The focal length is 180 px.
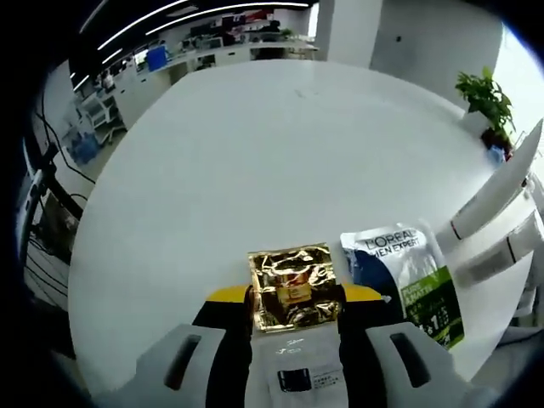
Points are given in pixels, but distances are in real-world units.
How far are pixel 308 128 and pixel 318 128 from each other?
16mm

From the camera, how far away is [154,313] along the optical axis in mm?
105

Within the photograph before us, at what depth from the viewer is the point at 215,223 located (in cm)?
16.0

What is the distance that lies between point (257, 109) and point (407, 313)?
367 mm

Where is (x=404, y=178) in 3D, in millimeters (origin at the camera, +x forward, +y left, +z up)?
(206, -155, 41)

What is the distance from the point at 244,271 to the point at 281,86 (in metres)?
0.435

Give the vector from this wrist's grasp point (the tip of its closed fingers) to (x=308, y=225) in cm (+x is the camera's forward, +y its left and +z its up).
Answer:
(3.9, -2.0, 3.5)

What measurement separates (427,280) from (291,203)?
0.522ft

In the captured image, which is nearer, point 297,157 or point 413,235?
point 413,235

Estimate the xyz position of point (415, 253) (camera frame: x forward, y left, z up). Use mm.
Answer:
(143, -125, -44)

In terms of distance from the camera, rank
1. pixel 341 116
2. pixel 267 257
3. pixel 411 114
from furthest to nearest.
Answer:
pixel 411 114, pixel 341 116, pixel 267 257

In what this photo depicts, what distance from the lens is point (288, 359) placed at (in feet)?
0.321

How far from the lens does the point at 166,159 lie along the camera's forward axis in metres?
0.213

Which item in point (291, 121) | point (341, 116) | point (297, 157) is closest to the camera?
point (297, 157)

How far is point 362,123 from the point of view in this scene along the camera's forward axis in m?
0.281

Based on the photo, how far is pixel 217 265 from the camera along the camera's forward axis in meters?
0.138

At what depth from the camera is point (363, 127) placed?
27.4 cm

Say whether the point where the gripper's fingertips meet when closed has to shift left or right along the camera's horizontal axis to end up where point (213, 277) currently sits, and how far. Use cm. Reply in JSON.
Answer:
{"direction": "left", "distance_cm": 6.0}

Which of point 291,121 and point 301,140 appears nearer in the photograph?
point 301,140

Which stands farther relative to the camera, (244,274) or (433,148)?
(433,148)

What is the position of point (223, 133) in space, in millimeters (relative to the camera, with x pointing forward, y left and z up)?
(244, 102, 115)

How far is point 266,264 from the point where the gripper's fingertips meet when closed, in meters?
0.018

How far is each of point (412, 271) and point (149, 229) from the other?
0.893 ft

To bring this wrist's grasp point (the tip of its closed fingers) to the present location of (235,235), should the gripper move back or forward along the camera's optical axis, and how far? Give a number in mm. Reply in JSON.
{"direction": "forward", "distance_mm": 31}

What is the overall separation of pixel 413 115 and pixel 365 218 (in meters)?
0.437

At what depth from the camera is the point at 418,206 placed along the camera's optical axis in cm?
18.1

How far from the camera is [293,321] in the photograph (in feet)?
0.356
